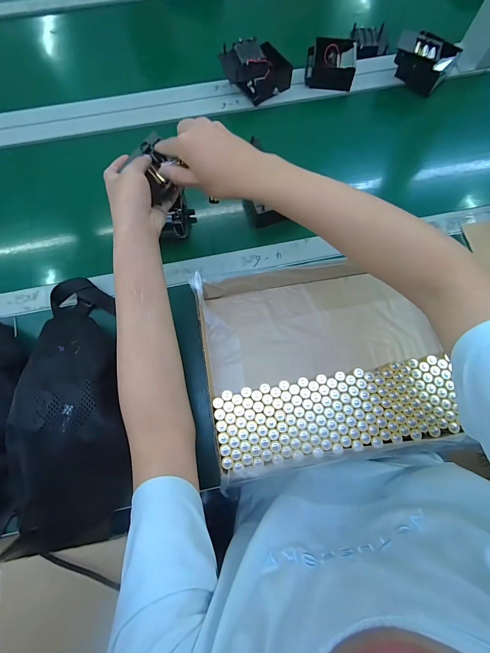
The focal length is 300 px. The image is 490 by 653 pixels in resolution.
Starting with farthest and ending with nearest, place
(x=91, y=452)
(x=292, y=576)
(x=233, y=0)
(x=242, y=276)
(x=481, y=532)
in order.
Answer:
1. (x=233, y=0)
2. (x=242, y=276)
3. (x=91, y=452)
4. (x=292, y=576)
5. (x=481, y=532)

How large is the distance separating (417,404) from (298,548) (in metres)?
0.220

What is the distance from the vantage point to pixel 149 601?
232mm

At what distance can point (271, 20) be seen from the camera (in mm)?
1101

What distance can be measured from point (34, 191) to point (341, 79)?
3.252 ft

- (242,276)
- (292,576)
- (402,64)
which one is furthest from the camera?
(402,64)

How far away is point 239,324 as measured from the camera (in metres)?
0.459

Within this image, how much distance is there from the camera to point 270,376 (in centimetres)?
43.9

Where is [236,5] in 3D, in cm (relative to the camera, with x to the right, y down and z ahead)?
(-2.8, -114.0, 108.0)

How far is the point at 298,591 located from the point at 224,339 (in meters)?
0.295

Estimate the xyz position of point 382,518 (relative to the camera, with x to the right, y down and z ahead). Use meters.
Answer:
(0.145, 0.202, 0.320)

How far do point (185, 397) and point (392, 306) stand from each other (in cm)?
33.6

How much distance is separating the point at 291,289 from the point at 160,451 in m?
0.293

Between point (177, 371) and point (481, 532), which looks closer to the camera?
point (481, 532)

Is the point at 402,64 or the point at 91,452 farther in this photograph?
the point at 402,64

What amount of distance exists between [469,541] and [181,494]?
9.39 inches

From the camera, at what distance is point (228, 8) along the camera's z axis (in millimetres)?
1071

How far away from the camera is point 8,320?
1.494ft

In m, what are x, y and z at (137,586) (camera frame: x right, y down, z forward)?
(-0.087, 0.210, 0.245)

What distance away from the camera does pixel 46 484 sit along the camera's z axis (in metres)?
0.342

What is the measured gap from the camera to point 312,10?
1030 mm

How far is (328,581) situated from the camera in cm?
24.5

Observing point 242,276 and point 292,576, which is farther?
point 242,276
